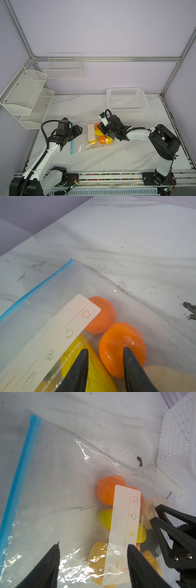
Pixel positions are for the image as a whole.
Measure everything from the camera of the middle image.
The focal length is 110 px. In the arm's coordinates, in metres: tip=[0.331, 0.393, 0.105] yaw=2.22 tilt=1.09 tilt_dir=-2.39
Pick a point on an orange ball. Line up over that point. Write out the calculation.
Orange ball: pixel (114, 340)
Where the gripper would land: (109, 358)
Error right in the image ≈ 0.006 m
Error up in the image ≈ 0.018 m
Image right, in the arm's axes = (cos(yaw), sin(yaw)) = (cos(2.22), sin(2.22)) = (-0.605, 0.797)
Image up, in the arm's axes = (-sin(yaw), cos(yaw)) = (-0.797, -0.605)
Move = error right × image right + error up × image up = 0.006 × (-0.605, 0.797) + 0.018 × (-0.797, -0.605) = (-0.018, -0.006) m
Goal = tip + move = (0.331, 0.393) + (-0.018, -0.006) = (0.313, 0.387) m
Distance to move = √((-0.018)² + (-0.006)²) = 0.019 m
Lined up to begin with (within 0.02 m)? 0.019 < 0.02, so yes
